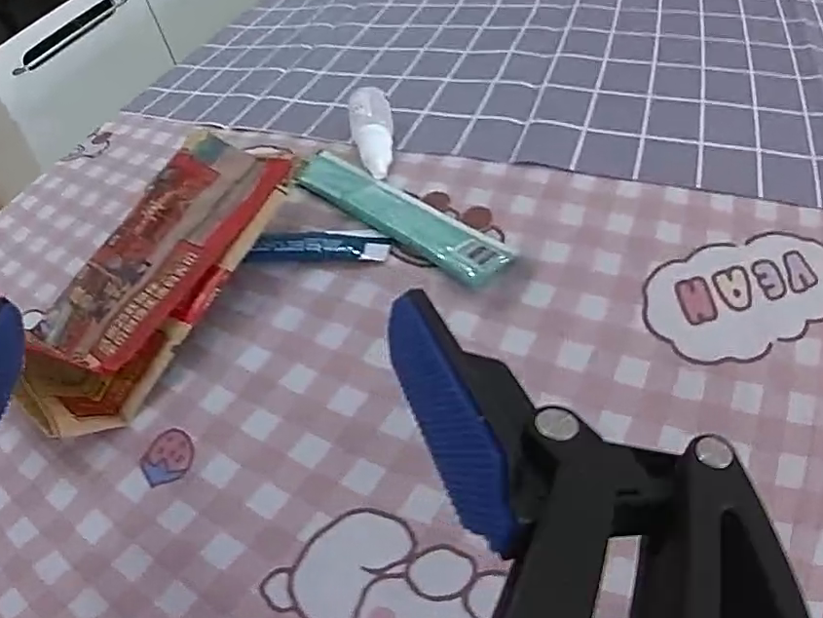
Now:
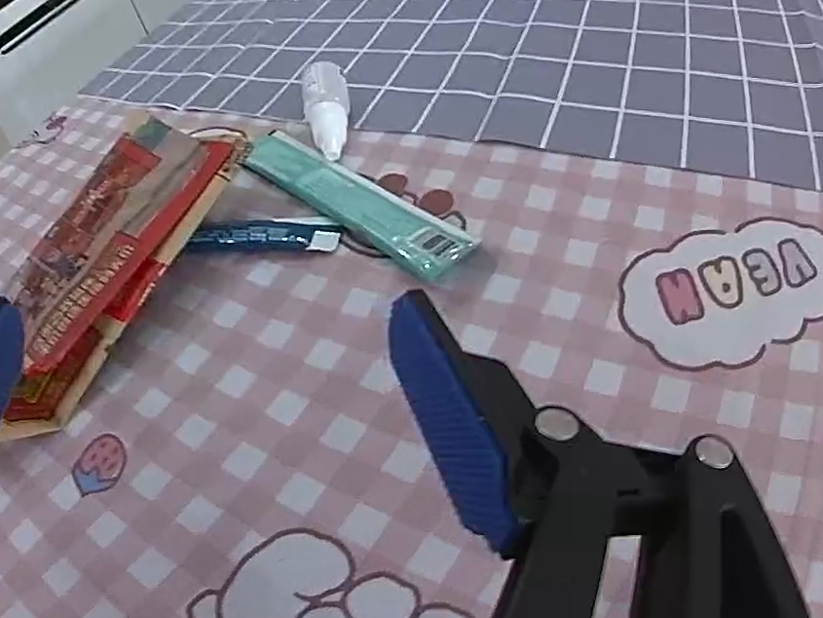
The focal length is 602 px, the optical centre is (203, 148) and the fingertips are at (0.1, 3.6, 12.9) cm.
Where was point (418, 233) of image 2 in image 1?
[462, 244]
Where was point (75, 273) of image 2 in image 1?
[138, 278]
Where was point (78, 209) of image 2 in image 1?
[138, 218]
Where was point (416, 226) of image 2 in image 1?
[460, 239]
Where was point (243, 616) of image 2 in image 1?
[313, 591]
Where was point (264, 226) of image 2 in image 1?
[318, 238]
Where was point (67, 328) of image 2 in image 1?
[134, 330]
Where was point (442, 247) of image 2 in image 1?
[485, 257]
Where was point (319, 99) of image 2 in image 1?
[366, 122]
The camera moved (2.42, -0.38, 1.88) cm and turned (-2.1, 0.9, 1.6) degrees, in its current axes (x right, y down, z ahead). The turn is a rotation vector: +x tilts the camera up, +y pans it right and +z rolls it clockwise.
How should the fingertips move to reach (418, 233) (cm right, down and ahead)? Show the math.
Same point in image 1: (462, 244)
Lens distortion: too large to triangulate
Estimated depth ≈ 22.3 cm
Right of the camera ≈ 8.4 cm
Down from the camera ≈ 3.3 cm
From the fingertips = (right, down, depth) - fingertips = (8.4, 3.3, 22.3) - (0.1, 3.6, 12.9) = (8.3, -0.3, 9.4) cm
Between the fingers? no
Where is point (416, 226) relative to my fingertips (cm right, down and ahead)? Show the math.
Same point in image 1: (460, 239)
Lens distortion: too large to triangulate
Estimated depth ≈ 22.7 cm
Right of the camera ≈ 8.5 cm
Down from the camera ≈ 3.1 cm
From the fingertips = (right, down, depth) - fingertips = (8.5, 3.1, 22.7) - (0.1, 3.6, 12.9) = (8.4, -0.5, 9.8) cm
Between the fingers? no
